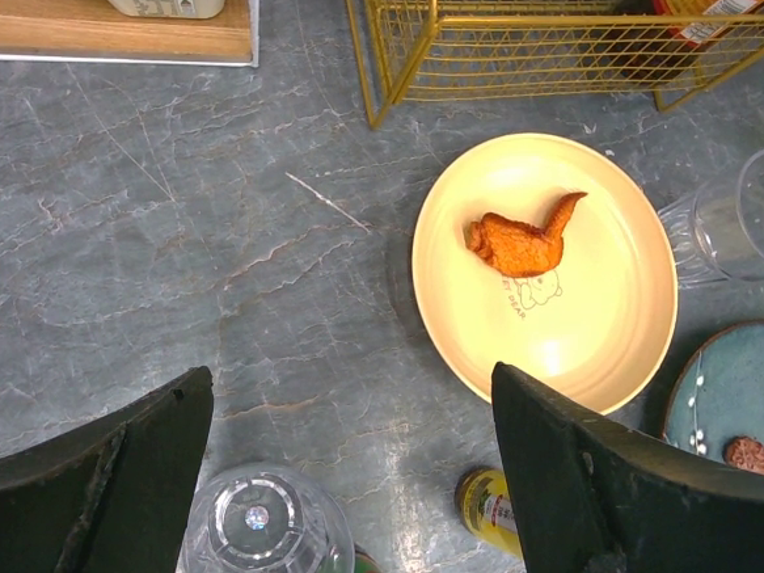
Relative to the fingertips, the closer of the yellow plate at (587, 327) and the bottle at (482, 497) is the bottle.
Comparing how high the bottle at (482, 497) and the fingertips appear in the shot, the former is lower.
